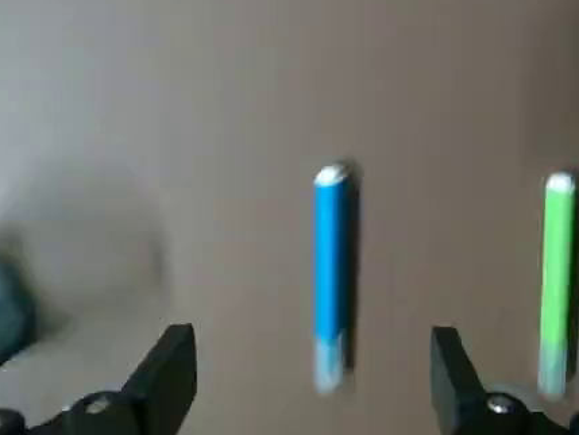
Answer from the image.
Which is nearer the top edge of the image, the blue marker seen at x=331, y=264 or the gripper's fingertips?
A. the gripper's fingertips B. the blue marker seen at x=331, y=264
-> B
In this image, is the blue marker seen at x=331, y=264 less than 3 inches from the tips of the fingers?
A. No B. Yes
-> A
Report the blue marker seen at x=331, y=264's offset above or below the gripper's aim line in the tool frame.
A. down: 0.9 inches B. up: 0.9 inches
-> A
